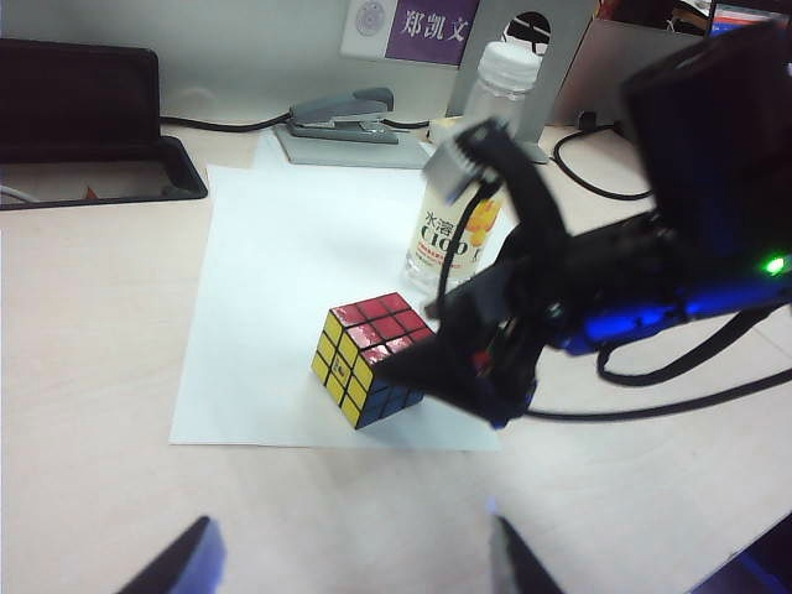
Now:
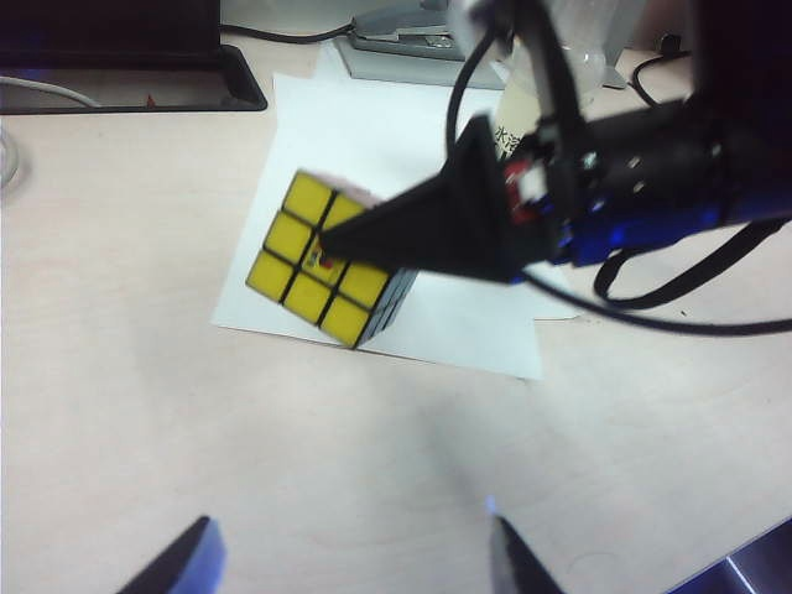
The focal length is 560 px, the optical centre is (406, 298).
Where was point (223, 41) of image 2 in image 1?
[163, 132]
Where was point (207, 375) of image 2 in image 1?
[145, 472]
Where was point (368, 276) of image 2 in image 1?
moved
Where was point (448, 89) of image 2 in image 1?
[384, 172]
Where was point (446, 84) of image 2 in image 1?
[382, 166]
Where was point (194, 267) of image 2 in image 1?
[133, 360]
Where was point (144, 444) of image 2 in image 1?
[80, 550]
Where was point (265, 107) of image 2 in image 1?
[205, 194]
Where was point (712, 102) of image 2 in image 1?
moved
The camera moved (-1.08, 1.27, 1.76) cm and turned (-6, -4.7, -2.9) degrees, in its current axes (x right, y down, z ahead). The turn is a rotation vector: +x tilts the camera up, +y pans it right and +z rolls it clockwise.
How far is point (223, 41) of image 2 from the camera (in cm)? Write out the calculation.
Same point in image 1: (163, 132)
Lens distortion: small
With the camera's turn undone = (163, 132) rotated by (6, 4.7, 2.9) degrees = (218, 61)
Disparity in y = 61 - 41 = 20 px
Pixels from centre = 61 - 298 = -237 px
Depth = (focal length × move down - pixels from centre × move ahead) / disparity = (560 × 1.27 - (-237) × 1.76) / 20 = (711.2 - (-417.12)) / 20 = 1128.32 / 20 = 56.4 cm
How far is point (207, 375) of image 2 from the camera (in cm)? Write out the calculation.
Same point in image 1: (145, 472)
Lens distortion: small
With the camera's turn undone = (145, 472) rotated by (6, 4.7, 2.9) degrees = (198, 393)
Disparity in y = 393 - 375 = 18 px
Pixels from centre = 393 - 298 = 95 px
Depth = (focal length × move down - pixels from centre × move ahead) / disparity = (560 × 1.27 - 95 × 1.76) / 18 = (711.2 - 167.2) / 18 = 544 / 18 = 30.2 cm
